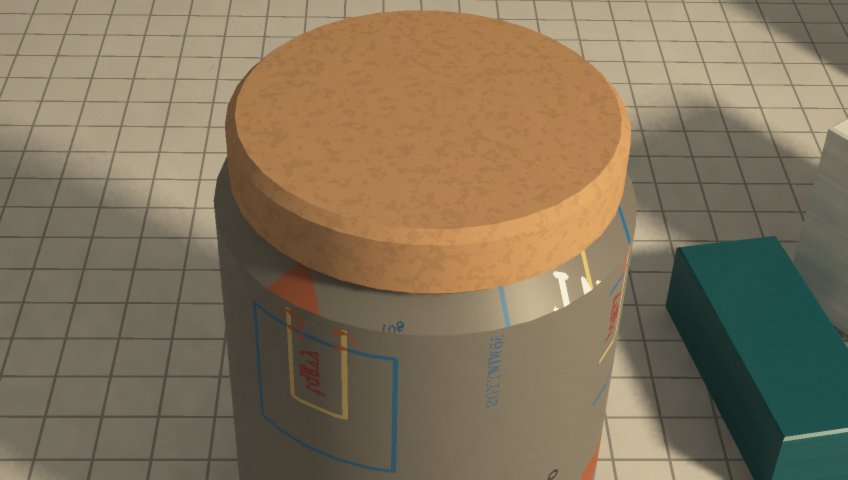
If I drew a straight line from point (576, 254) to the jar near (423, 252), how long would it be, in centimeters?
=> 3.2cm
If I drew a straight line from point (614, 202) to point (626, 410), how long would it be, in centimeters?
=> 12.3cm
If I drew a straight line from point (429, 21) to point (129, 411), how long would it be, in centimeters?
=> 14.1cm
If I drew a straight line from point (466, 179) to point (802, 425), how long would it be, in centimeters?
=> 13.2cm
From the camera's viewpoint, is point (129, 411) closer in than the jar near (423, 252)? Write 1 for yes and 0 for no.
=> 0
From where this photo was taken, how far away is point (802, 425), in centimeters?
=> 32.7cm
How much distance separates the camera from point (466, 179), in centimeters?
=> 24.2cm
